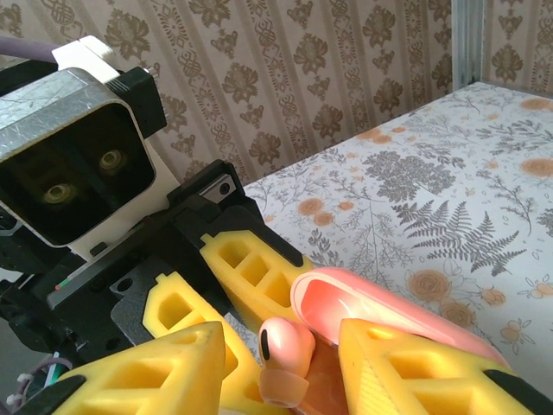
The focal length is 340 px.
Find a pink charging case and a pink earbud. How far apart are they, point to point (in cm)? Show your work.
Pink charging case: at (327, 296), depth ≈ 9.7 cm
Pink earbud: at (287, 341), depth ≈ 8.8 cm
Difference across the image ≈ 1.5 cm
Depth difference = 9.7 - 8.8 = 0.9 cm
Straight-line distance = sqrt(difference across the image^2 + depth difference^2) = sqrt(1.5^2 + 0.9^2) = 1.7 cm
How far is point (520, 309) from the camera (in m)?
0.300
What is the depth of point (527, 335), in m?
0.282
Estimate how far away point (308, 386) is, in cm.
9.1
